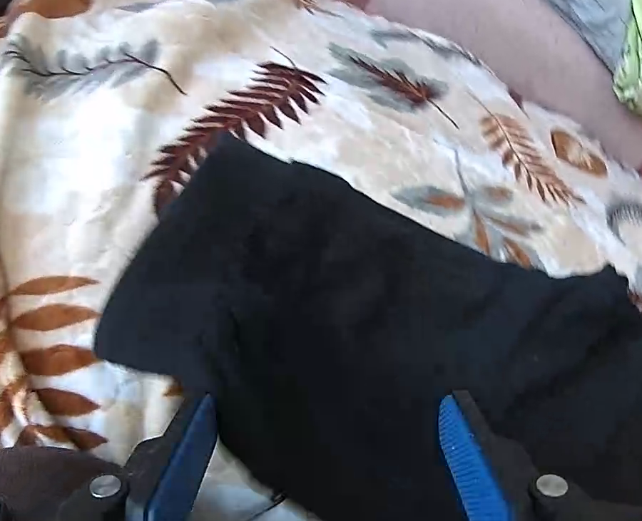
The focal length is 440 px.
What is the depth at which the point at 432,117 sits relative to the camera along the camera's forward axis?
0.427 metres

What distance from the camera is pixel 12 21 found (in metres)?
0.261

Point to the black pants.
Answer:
[367,326]

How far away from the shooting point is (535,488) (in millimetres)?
67

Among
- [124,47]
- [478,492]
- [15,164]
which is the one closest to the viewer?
[478,492]

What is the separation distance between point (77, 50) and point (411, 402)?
0.341 m

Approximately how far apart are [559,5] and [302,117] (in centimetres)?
58.2

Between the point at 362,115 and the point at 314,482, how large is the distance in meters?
0.303

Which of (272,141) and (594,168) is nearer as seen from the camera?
(272,141)

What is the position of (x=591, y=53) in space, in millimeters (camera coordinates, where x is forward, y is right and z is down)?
(604, 474, -373)

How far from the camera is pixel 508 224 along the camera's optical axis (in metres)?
0.368

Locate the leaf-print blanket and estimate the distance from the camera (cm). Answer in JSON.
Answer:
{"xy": [68, 147], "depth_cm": 22.1}

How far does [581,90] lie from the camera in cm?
64.6

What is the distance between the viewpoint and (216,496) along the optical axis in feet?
0.559

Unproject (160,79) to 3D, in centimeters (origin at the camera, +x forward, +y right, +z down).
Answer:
(27.9, -11.4, -13.0)

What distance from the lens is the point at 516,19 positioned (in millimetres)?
601

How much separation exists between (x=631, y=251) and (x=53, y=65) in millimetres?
646

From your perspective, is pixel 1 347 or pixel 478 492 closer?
pixel 478 492

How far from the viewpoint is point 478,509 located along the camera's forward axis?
0.251 feet
